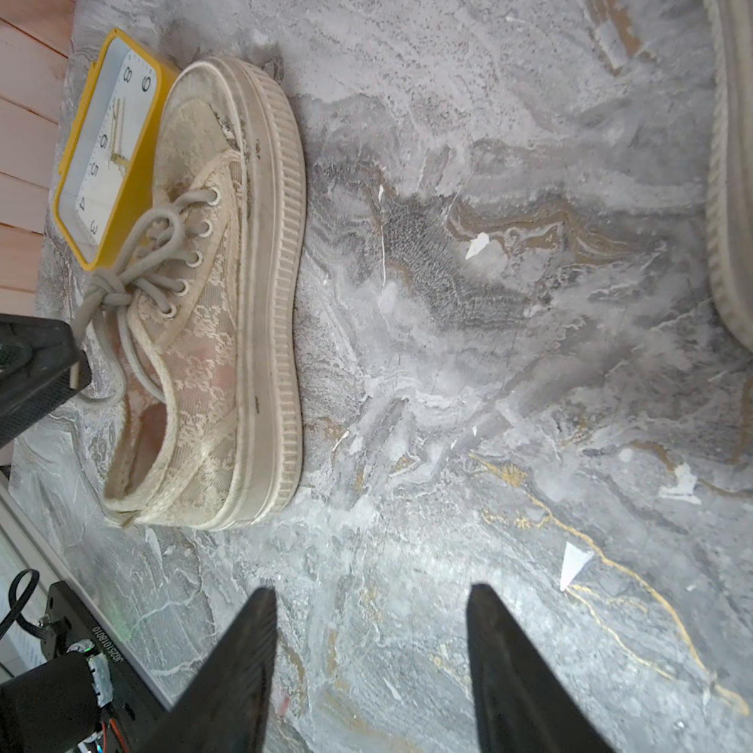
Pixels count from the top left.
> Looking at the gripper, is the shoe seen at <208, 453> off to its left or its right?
left
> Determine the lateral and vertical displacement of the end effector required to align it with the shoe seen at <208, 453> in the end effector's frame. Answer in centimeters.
left 8.0 centimeters, down 3.3 centimeters
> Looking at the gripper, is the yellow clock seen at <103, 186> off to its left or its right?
left
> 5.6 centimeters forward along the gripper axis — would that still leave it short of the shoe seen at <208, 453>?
yes
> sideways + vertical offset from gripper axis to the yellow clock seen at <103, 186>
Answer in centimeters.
left 20.5 centimeters, up 6.3 centimeters
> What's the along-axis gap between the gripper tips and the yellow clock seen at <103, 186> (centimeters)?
approx. 27.5 centimeters
